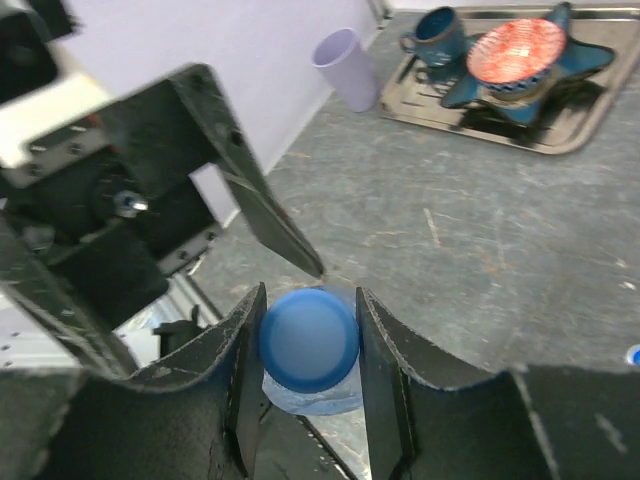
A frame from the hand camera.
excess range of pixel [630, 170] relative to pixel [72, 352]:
291mm
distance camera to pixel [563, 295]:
430mm
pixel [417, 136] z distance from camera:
638mm
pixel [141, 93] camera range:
191mm
